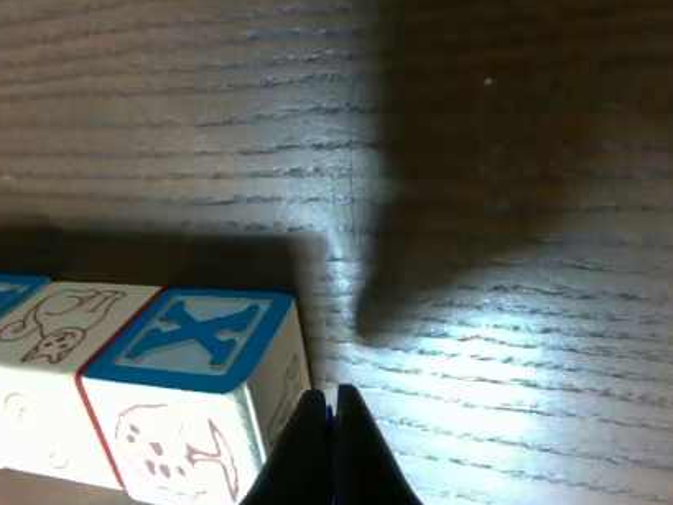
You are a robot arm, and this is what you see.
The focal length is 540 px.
How much farther than the spot at (515, 92) is the spot at (38, 454) from the camera in inches? No need to be exact. Leave out the unit.
1

How much farther than the spot at (292, 63) is the spot at (22, 163) from the camera in inches? No need to be exact. Leave out the unit.
1

Which is the closer of the two, the spot at (634, 160) or the spot at (300, 338)?
spot at (634, 160)

Distance of the spot at (163, 287) from the lens in inches? No need to be exact. Leave out the unit.
4

Roughly how far is the spot at (634, 160) from the spot at (292, 63) in the actual scene in inches? No need to be exact. Leave out the unit.
2

Tell me how far it is between the spot at (38, 454) and the spot at (300, 338). Use inches. No need to be exact. Leave out the unit.
2

Please compute the straight-line distance between the spot at (22, 163) and the spot at (515, 92). Use inches. No need to be exact. Leave out the unit.
4

